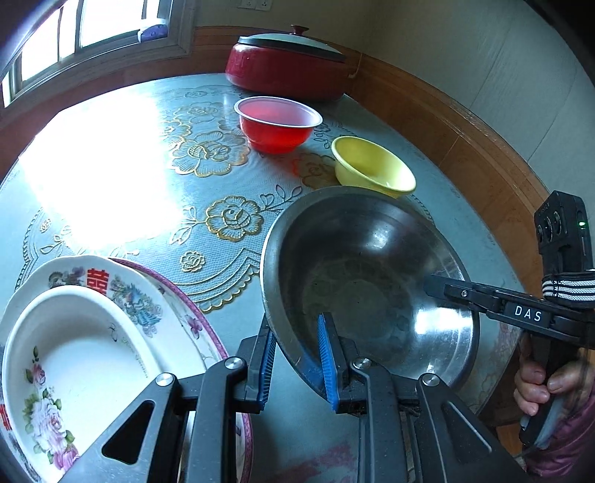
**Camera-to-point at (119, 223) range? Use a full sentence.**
From the viewpoint of this photo, the point at (119, 223) is 0.173 metres away.

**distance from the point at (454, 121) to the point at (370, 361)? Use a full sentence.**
From the point at (454, 121) to the point at (370, 361) it is 1.300 metres.

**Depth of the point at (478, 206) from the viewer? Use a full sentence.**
The range from the camera to the point at (478, 206) is 0.842 metres.

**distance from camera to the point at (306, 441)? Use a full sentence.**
The point at (306, 441) has a depth from the camera of 0.120 metres.

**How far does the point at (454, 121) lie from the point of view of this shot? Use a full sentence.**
The depth of the point at (454, 121) is 0.799 metres.

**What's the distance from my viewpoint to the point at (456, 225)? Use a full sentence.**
The depth at the point at (456, 225) is 0.314 metres.

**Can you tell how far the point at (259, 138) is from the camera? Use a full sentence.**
In this image, the depth of the point at (259, 138) is roughly 0.252 metres.

